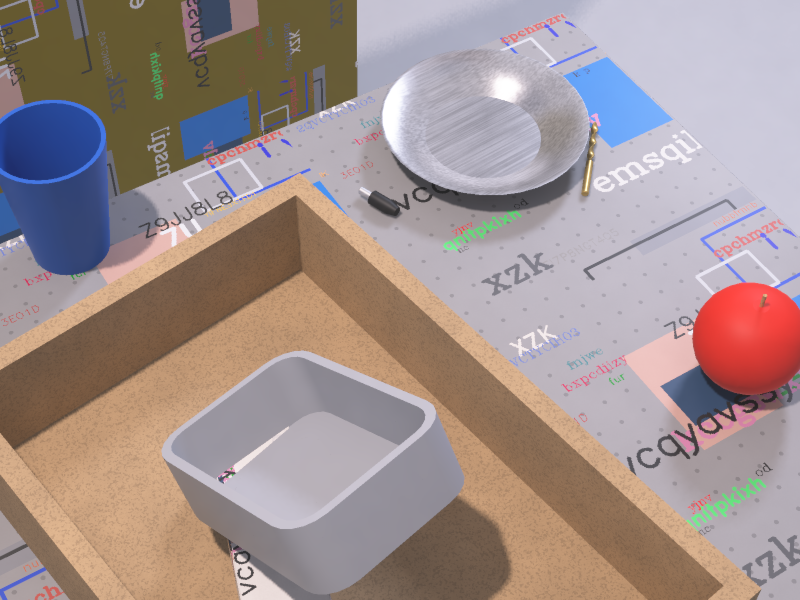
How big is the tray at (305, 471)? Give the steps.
Real span ≈ 12.0 cm
Edges: (228, 538), (401, 390)
Span in pixels = √((401 − 228)² + (538 − 390)²) = 228 px
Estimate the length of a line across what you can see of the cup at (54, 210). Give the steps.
Real span ≈ 11.4 cm
Edges: (50, 100), (57, 273)
Span in pixels = √((57 − 50)² + (273 − 100)²) = 173 px
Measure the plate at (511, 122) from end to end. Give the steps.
Real span ≈ 14.8 cm
Edges: (380, 122), (588, 122)
Span in pixels = 588 − 380 = 208 px
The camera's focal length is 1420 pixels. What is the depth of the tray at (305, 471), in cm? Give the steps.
Distance from the camera = focal length × real span / span in pixels = 1420 × 12.0 / 228 = 74.7 cm
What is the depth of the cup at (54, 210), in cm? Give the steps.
Distance from the camera = focal length × real span / span in pixels = 1420 × 11.4 / 173 = 93.6 cm
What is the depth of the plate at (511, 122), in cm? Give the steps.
Distance from the camera = focal length × real span / span in pixels = 1420 × 14.8 / 208 = 101.0 cm
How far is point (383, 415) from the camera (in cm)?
75.6
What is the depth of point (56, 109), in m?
0.903
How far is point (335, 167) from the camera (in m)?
1.006
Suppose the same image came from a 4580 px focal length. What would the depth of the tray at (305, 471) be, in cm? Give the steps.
Distance from the camera = focal length × real span / span in pixels = 4580 × 12.0 / 228 = 241.1 cm
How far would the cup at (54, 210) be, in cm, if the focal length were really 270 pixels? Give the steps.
Distance from the camera = focal length × real span / span in pixels = 270 × 11.4 / 173 = 17.8 cm
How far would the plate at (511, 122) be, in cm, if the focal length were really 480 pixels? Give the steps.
Distance from the camera = focal length × real span / span in pixels = 480 × 14.8 / 208 = 34.2 cm
